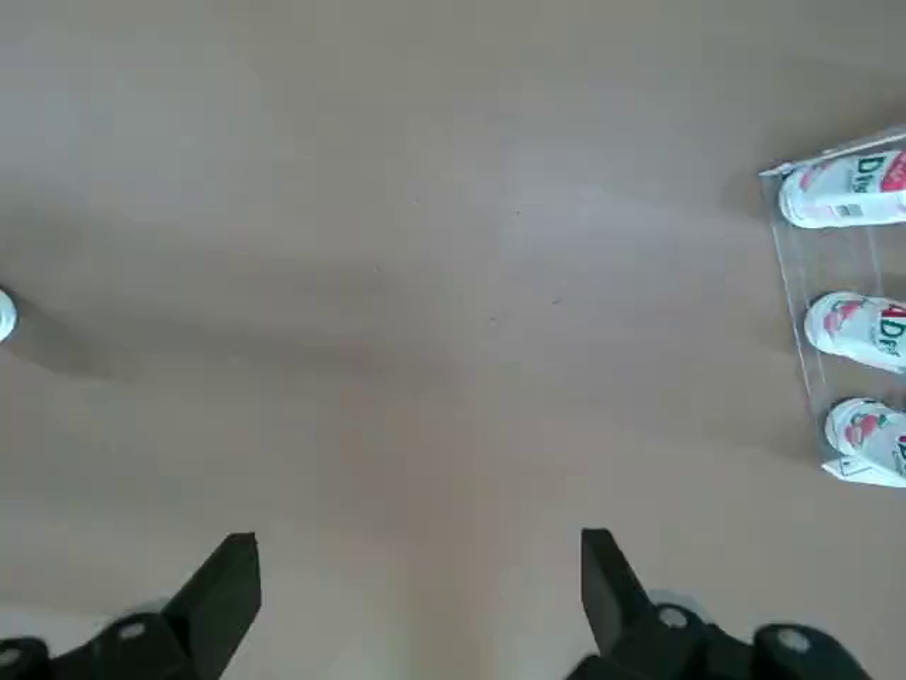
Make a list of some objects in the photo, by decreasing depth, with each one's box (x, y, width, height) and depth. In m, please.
clear plastic tray: [760, 126, 146, 356]; 0.580 m
white yogurt bottle: [825, 398, 81, 79]; 0.556 m
white yogurt bottle: [804, 292, 102, 81]; 0.500 m
white yogurt bottle: [779, 150, 127, 78]; 0.459 m

